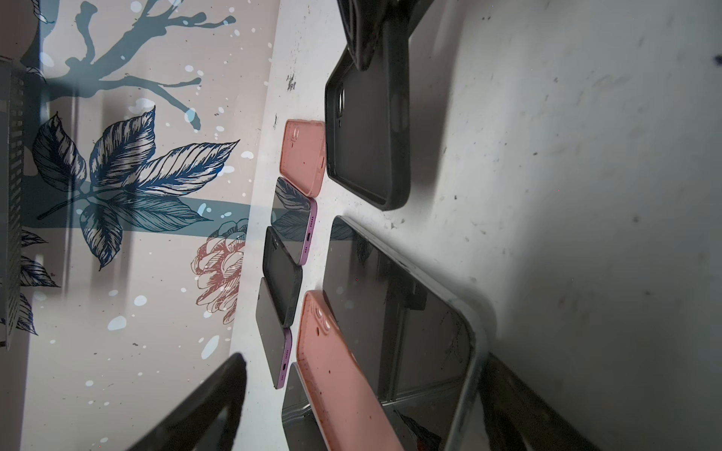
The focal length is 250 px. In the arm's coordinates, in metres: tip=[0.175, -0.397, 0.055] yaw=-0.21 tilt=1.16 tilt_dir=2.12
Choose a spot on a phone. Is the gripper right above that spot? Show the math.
Phone: pixel (394, 312)
Spot straight below the gripper: (426, 353)
Gap right in the image ≈ -0.024 m
Gap up in the image ≈ 0.015 m
Image right, in the arm's axes = (cos(yaw), sin(yaw)) = (cos(-0.21), sin(-0.21)) = (0.978, -0.208)
Image up, in the arm's axes = (-sin(yaw), cos(yaw)) = (0.208, 0.978)
Move = gap right · image right + gap up · image up = -0.024 · (0.978, -0.208) + 0.015 · (0.208, 0.978) = (-0.020, 0.020) m
Target = tip + move = (0.175, -0.397) + (-0.020, 0.020) = (0.155, -0.377) m
Distance to move = √((-0.020)² + 0.020²) = 0.028 m
Lined up (within 0.02 m)? 0.028 ≥ 0.02, so no
